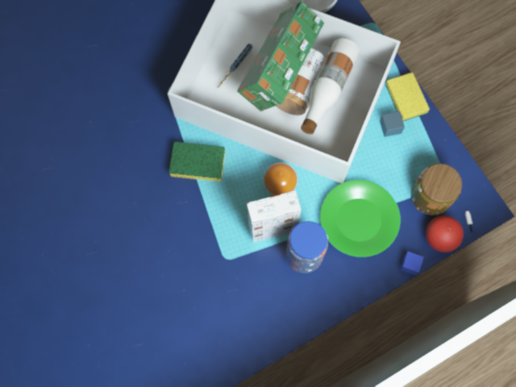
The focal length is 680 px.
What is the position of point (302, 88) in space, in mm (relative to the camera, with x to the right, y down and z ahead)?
(95, -223, 1438)

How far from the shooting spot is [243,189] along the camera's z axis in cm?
146.6

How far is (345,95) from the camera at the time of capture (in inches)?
59.98

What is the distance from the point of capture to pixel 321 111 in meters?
1.393

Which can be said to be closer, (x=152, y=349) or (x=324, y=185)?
(x=152, y=349)

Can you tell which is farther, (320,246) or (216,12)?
(216,12)

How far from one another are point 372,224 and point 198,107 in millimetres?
438

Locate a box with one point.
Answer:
(280, 57)

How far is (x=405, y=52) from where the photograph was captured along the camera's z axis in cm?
231.5

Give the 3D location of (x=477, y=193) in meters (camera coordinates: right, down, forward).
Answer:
(0.472, 0.001, 1.459)

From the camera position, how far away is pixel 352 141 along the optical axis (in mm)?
1492

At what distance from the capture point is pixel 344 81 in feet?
4.699

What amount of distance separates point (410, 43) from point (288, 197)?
125.6 cm

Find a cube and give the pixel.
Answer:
(411, 263)

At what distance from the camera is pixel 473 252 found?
2113 millimetres

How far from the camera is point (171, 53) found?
1.563m

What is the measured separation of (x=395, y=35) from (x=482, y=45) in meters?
0.297

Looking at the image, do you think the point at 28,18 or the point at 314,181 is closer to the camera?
the point at 314,181

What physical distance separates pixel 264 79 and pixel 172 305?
49.6cm
